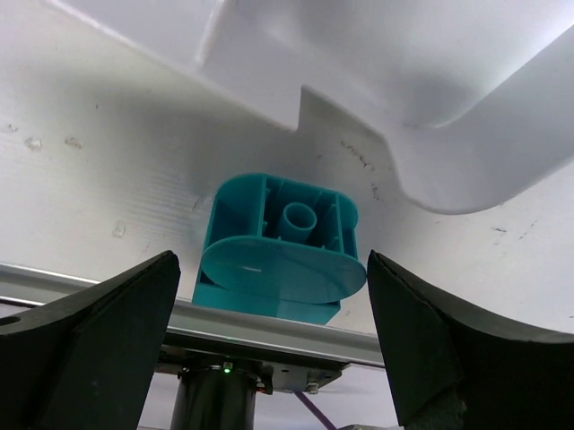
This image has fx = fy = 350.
Q: How far is the teal lego at pixel (x=280, y=246) from where the fingertips are, in cm?
A: 3.1 centimetres
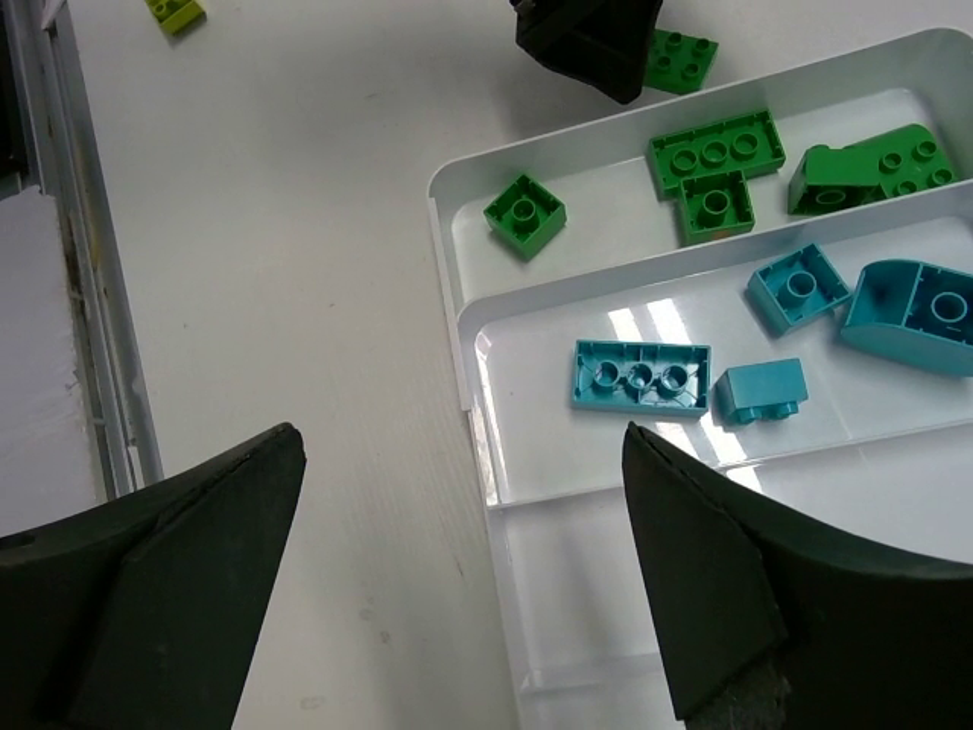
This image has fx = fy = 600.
Q: How far is the white tray at pixel (x=456, y=327) from where the fingertips are, in cm?
A: 15.4 centimetres
